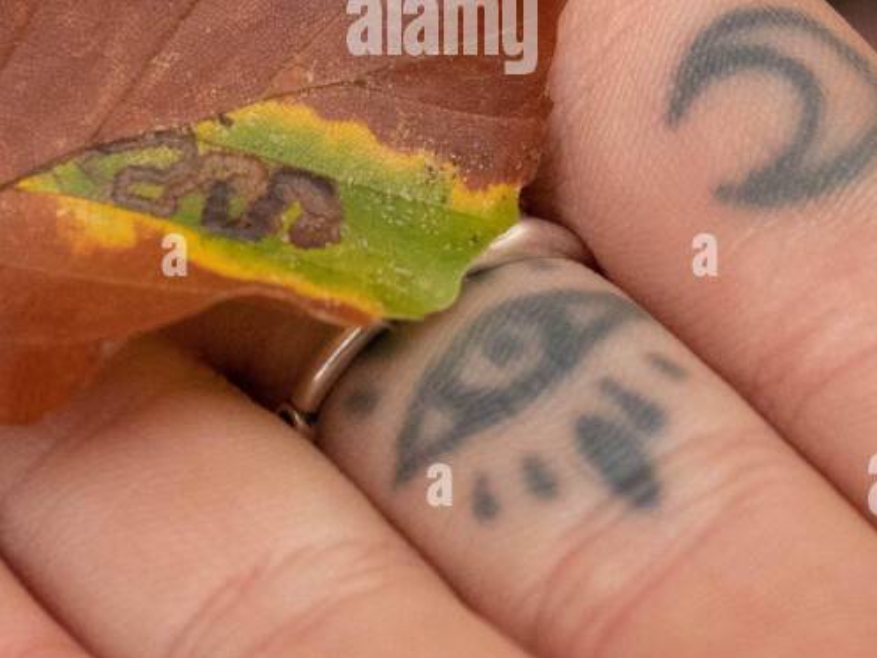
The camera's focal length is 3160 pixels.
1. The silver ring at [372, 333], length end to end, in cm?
2.0
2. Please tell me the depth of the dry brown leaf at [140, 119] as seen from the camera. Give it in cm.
18.4
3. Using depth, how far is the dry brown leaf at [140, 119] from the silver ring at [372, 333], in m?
0.019
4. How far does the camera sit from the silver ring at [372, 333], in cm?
18.5
